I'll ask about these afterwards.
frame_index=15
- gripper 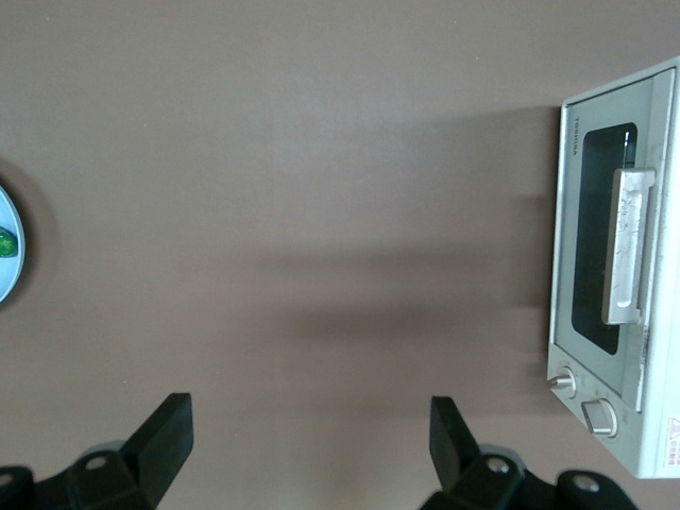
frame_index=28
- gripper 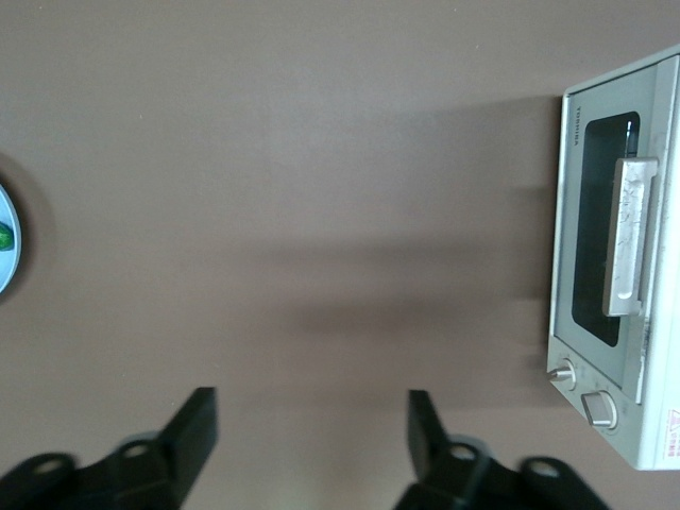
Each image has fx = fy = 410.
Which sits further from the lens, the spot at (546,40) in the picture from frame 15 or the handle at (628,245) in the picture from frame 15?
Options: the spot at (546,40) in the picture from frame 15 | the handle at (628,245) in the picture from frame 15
the spot at (546,40) in the picture from frame 15
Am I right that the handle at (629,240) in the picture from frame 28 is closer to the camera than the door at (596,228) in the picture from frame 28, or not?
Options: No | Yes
Yes
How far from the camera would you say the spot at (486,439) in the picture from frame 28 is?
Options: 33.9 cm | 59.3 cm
59.3 cm
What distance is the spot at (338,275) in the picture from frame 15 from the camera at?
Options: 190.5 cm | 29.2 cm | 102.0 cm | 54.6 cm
54.6 cm
